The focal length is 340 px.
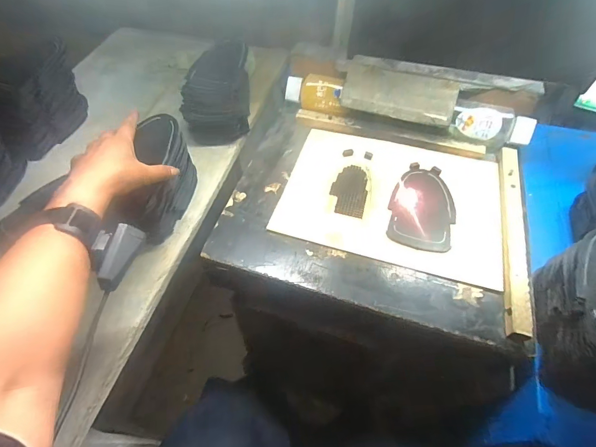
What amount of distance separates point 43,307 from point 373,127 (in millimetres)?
569

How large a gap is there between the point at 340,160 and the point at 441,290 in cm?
27.4

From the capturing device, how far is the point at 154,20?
83.0cm

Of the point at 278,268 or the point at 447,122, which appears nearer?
the point at 278,268

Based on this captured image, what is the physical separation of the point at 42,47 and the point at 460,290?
2.682 ft

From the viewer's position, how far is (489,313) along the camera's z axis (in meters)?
0.456

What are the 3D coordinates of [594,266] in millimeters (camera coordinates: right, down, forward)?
(341, 50, 415)

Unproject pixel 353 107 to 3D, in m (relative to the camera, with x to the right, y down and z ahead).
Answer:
(0.102, -0.214, 0.641)

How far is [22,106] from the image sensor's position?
1.950 ft

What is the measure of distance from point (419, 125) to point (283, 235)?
12.70 inches

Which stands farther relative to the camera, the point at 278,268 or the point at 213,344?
the point at 213,344

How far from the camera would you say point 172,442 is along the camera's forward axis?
0.541 m

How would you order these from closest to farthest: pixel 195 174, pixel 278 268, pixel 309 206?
pixel 278 268
pixel 309 206
pixel 195 174

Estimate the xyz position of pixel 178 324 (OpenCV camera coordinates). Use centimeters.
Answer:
(-40.4, 34.2, 112.0)

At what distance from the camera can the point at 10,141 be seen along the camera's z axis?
1.915 feet

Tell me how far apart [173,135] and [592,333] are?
0.590 m

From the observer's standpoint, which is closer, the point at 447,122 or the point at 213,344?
the point at 447,122

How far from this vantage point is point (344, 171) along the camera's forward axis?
59.8cm

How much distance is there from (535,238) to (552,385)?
0.840 feet

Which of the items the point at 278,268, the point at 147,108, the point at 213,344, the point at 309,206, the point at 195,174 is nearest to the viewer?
the point at 278,268

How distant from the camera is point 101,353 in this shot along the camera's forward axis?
0.419 meters

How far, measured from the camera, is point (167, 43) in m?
0.841

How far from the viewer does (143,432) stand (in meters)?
0.988
